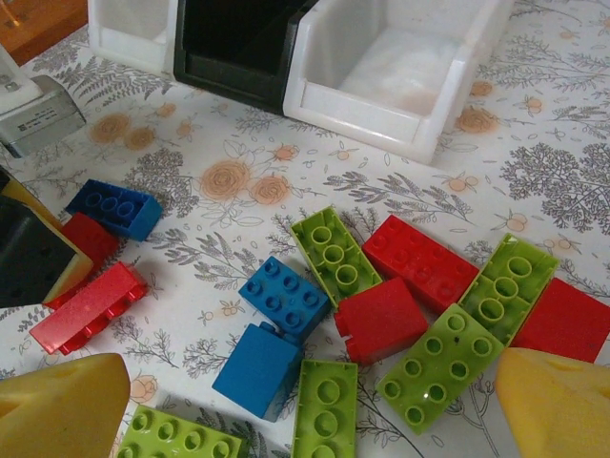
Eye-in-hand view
Moving the blue cube seen at 282,296 over to the red block seen at 384,322 requires a horizontal shift in the frame to the right.
direction to move the blue cube seen at 282,296 to reach the blue brick seen at 128,214, left or right: left
For the blue brick seen at 128,214 versus the red block seen at 384,322 in the camera frame, the vertical direction is up.
Vertical direction of the blue brick seen at 128,214 from the blue cube seen at 282,296 in the frame: up
